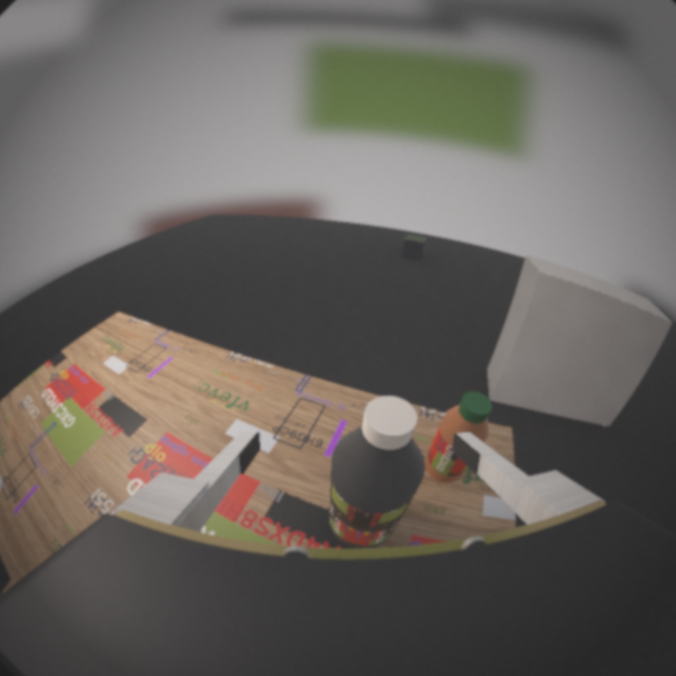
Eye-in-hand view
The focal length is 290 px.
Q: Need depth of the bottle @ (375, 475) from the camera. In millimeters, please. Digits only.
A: 159
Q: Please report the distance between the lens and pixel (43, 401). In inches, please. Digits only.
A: 12.4
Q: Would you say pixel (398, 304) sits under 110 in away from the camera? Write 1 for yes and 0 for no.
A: 1
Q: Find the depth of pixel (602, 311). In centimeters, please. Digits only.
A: 85.6
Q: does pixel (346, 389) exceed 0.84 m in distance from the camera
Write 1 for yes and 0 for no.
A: 0
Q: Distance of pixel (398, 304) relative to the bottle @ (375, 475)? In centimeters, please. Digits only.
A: 200.1
